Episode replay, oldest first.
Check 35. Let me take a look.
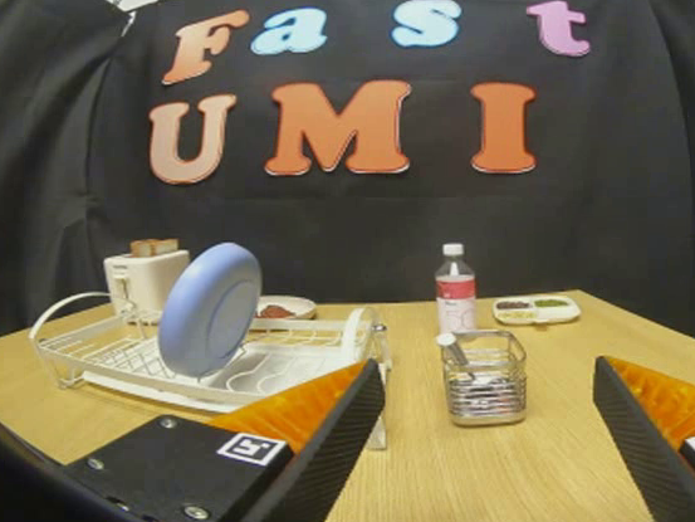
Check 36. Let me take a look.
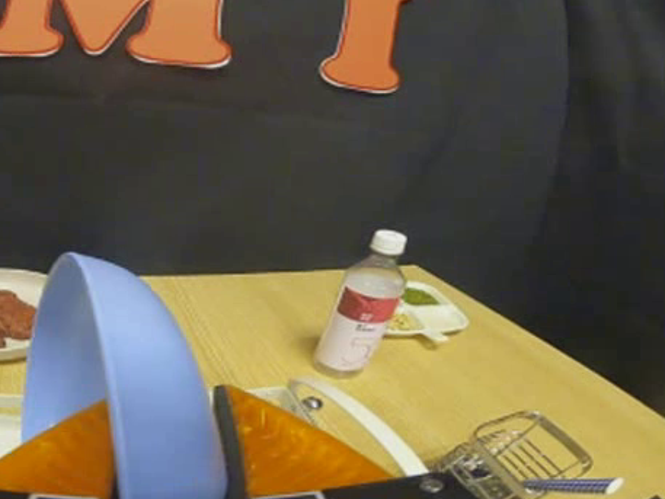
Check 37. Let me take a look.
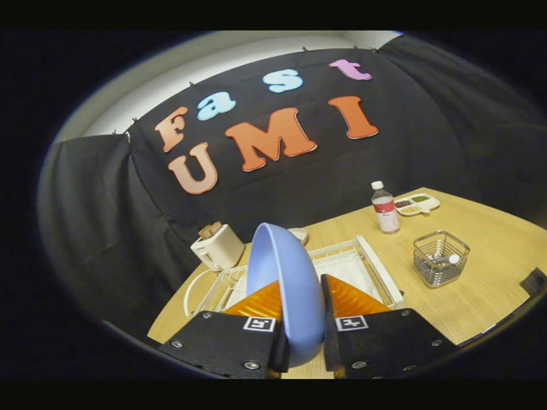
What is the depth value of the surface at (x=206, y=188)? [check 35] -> 98.9 cm
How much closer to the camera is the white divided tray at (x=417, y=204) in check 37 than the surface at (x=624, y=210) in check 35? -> 32.8 cm
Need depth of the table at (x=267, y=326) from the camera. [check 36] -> 55.3 cm
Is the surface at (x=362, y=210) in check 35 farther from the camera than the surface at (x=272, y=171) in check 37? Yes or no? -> Yes
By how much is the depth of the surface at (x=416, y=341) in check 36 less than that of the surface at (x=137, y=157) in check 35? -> 42.8 cm
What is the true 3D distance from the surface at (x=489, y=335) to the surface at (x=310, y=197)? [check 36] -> 36.4 cm
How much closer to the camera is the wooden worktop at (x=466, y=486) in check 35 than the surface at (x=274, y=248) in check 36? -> 50.4 cm
